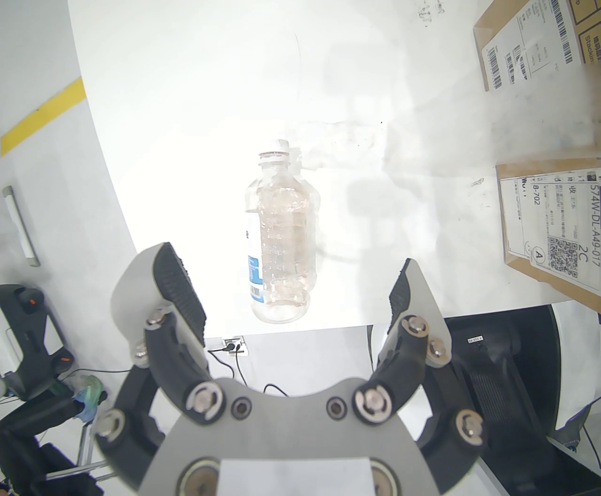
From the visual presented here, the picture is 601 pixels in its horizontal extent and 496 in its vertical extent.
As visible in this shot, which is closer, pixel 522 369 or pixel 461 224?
pixel 461 224

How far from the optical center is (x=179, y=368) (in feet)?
0.229

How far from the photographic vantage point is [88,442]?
3.950 feet

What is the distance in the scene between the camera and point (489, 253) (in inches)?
9.24

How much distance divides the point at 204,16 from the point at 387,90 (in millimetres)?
212

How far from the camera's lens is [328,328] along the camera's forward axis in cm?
29.5

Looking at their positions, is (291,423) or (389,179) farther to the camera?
(389,179)

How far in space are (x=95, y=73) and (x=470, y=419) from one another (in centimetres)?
46.2

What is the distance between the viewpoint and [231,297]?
31.1 cm

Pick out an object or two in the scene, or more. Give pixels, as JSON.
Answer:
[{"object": "white cap", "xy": [277, 147]}]

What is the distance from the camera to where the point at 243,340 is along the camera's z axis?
1.046 m

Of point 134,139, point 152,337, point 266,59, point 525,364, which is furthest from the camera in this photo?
point 525,364

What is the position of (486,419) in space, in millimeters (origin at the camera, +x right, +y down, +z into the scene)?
(503, 440, 532)

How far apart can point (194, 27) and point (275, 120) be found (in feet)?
0.454

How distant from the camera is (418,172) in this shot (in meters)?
0.229

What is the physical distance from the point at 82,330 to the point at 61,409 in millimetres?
473

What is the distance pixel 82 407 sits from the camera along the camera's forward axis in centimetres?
128.6

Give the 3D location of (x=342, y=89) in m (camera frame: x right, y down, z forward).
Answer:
(0.050, -0.162, 0.222)
